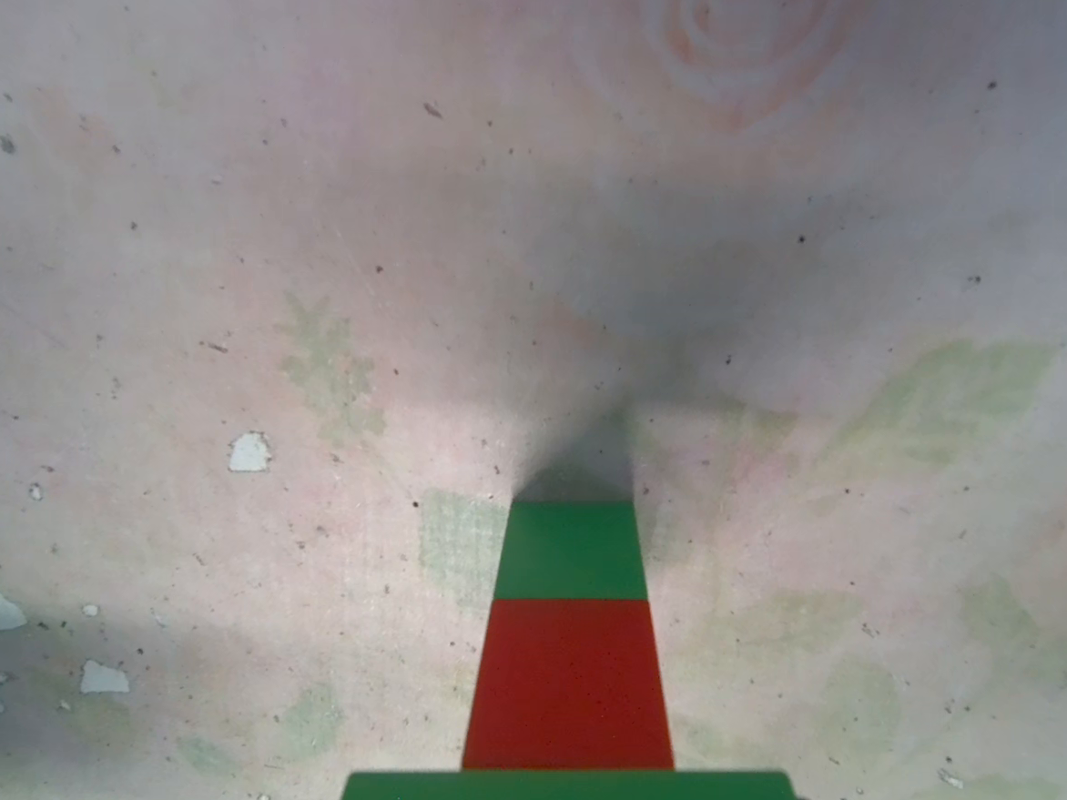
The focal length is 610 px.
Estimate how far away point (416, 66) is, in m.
0.12
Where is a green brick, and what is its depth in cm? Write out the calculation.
Pixel: (572, 547)
Edge pixels: (503, 550), (640, 551)
Size in pixels = sqrt((640 - 503)^2 + (551 - 550)^2) = 137 px
Actual size ≈ 3.1 cm
Distance from the camera = focal length * actual size / size in pixels = 610 * 3.1 / 137 = 13.8 cm
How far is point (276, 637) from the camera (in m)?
0.18
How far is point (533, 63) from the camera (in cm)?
12.1
